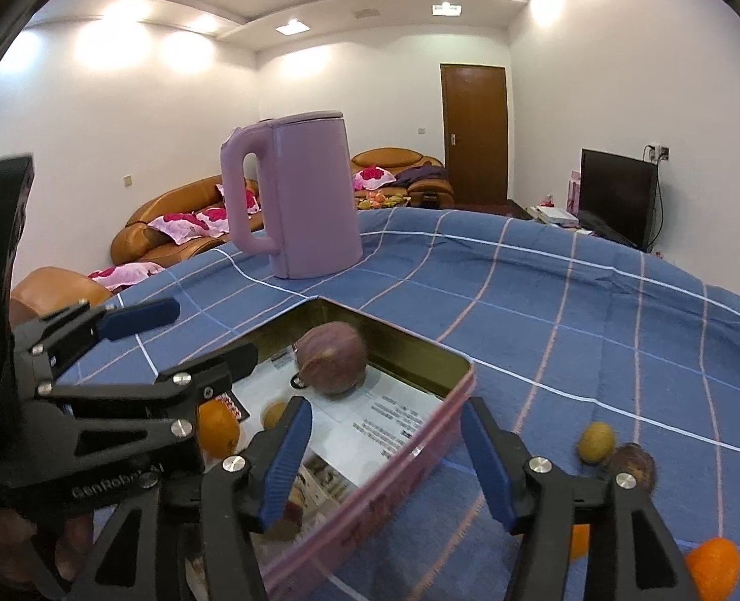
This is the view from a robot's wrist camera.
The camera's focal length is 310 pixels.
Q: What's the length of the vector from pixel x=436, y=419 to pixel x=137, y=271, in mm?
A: roughly 1568 mm
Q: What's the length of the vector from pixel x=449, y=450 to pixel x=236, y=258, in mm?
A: roughly 410 mm
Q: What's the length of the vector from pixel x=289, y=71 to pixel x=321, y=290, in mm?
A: roughly 4650 mm
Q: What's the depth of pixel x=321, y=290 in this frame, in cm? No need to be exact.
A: Roughly 36 cm from the viewpoint.
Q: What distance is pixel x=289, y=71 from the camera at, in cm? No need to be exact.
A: Pixel x=289, y=71 sits about 346 cm away.
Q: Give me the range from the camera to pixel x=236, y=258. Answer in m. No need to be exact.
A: About 0.45 m from the camera.
